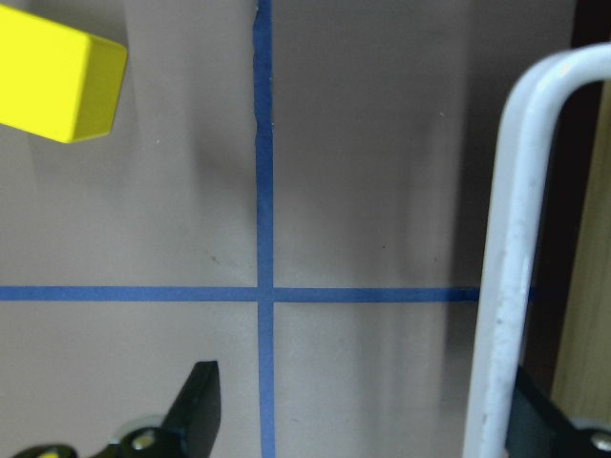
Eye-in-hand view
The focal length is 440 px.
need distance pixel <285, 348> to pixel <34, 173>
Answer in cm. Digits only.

18.1

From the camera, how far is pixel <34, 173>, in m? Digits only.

0.249

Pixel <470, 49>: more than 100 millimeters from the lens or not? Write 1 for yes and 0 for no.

1

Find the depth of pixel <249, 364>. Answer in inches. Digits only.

11.3

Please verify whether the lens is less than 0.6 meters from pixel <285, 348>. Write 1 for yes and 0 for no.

1

